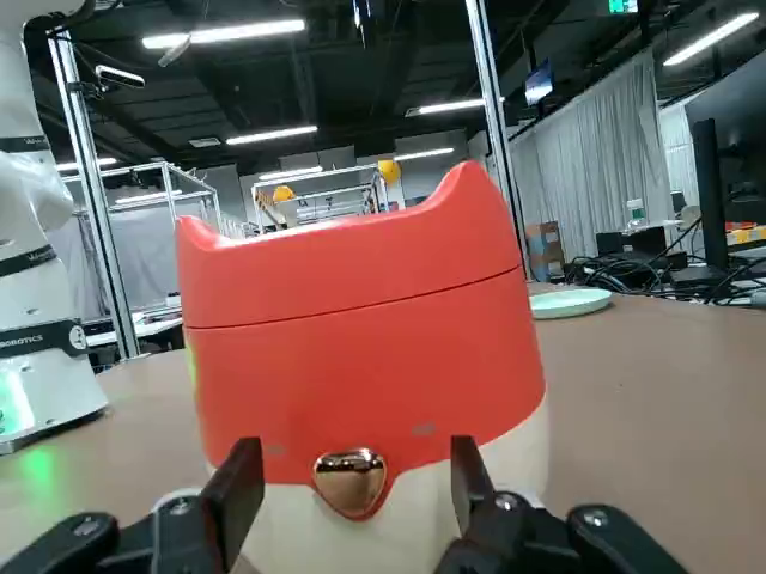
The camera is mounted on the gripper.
Where's the lid seen at (450, 242) relative to the claw, left or right?
a: right b: left
Answer: a
How much more forward travel do the fingers need to be level with the lid seen at (450, 242)?
a: 10mm b: 49mm c: 23mm
Answer: c
